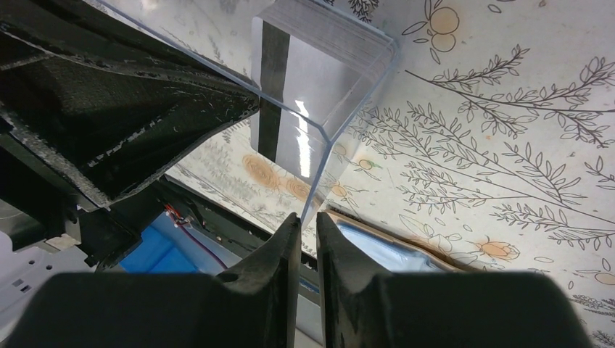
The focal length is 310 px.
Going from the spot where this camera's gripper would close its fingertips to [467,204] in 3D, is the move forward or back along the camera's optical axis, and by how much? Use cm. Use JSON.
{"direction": "forward", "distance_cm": 2.0}

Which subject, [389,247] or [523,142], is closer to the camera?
[523,142]

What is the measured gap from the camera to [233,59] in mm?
189

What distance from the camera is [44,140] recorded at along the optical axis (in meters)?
0.10

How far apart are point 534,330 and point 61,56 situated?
4.68 inches

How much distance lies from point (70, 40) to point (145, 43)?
0.03 m

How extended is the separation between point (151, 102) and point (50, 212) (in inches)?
2.07

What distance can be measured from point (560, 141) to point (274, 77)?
4.63 inches

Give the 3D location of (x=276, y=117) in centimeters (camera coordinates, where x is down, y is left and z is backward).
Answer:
(-2.9, 1.7, -15.3)

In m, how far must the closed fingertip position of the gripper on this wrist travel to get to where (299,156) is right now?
0.03

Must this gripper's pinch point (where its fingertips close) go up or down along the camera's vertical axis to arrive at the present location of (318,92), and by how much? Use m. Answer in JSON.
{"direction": "up", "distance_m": 0.053}

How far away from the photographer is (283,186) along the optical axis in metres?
0.27

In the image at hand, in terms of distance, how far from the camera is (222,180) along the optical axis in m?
0.34

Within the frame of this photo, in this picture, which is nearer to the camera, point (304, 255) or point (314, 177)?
point (314, 177)

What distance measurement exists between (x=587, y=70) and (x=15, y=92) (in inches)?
6.92

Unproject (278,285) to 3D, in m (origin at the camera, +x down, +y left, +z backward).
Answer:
(0.024, 0.007, -0.068)

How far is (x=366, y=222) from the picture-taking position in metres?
0.24

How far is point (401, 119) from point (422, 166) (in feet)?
0.10

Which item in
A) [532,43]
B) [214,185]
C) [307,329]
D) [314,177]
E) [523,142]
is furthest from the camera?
[307,329]

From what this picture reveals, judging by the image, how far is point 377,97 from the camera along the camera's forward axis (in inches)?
6.00

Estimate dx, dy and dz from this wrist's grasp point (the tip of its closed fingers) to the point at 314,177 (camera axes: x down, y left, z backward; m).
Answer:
(-0.018, -0.003, -0.021)

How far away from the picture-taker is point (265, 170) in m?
0.27

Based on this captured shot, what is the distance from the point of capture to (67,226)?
11.2 centimetres

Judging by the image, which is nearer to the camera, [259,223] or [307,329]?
[259,223]

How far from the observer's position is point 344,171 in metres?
0.21

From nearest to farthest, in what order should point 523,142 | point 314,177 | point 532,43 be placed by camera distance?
point 532,43, point 523,142, point 314,177

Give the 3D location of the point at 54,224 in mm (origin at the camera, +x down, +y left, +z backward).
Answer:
(16, 90, -109)
